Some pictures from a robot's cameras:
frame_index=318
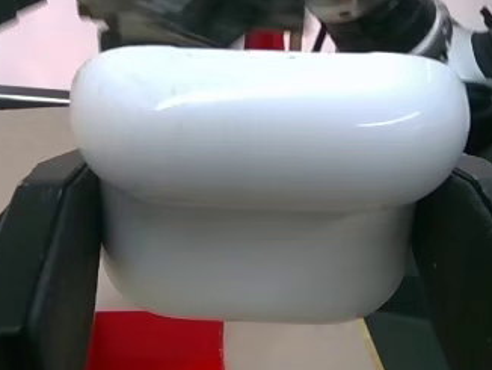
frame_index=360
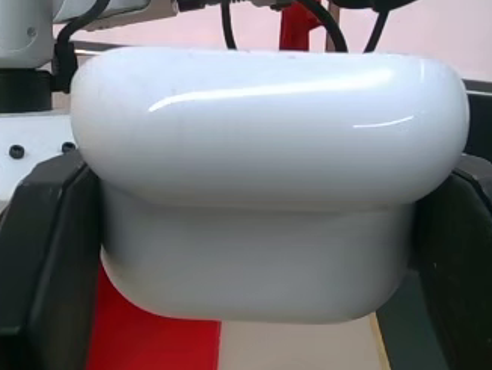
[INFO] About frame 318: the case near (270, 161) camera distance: 7.6 centimetres
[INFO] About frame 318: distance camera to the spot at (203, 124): 7.4 centimetres
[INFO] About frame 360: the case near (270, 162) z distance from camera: 7.7 centimetres
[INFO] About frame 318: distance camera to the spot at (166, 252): 9.1 centimetres
